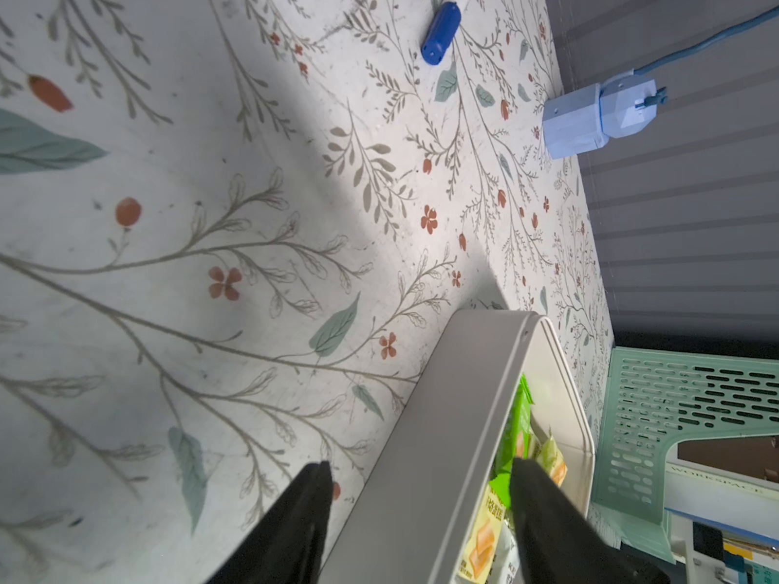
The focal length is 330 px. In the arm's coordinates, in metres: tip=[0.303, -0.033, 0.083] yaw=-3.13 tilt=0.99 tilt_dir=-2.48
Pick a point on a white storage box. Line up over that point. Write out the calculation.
White storage box: at (405, 532)
Spot straight below the gripper: (293, 427)
Gap right in the image ~ 0.037 m
Gap up in the image ~ -0.046 m
Image right, in the arm's axes = (cos(yaw), sin(yaw)) = (cos(-3.13), sin(-3.13)) = (-1.000, -0.012)
Image up, in the arm's axes = (-sin(yaw), cos(yaw)) = (0.012, -1.000)
Move = gap right * image right + gap up * image up = 0.037 * (-1.000, -0.012) + (-0.046) * (0.012, -1.000) = (-0.038, 0.046) m
Goal = tip + move = (0.303, -0.033) + (-0.038, 0.046) = (0.265, 0.013) m
Distance to move = sqrt((-0.038)**2 + 0.046**2) = 0.060 m
Already lined up (within 0.02 m)? 0.060 >= 0.02, so no
